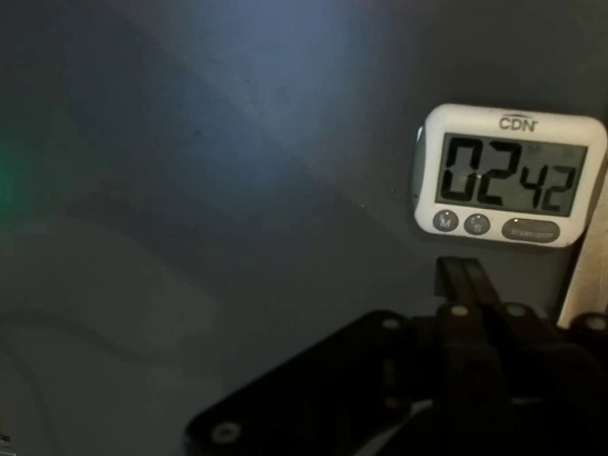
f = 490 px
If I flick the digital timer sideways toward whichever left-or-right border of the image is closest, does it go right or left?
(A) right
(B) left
A
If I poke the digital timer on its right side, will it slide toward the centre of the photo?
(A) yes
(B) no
A
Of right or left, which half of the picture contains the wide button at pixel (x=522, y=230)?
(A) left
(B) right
B
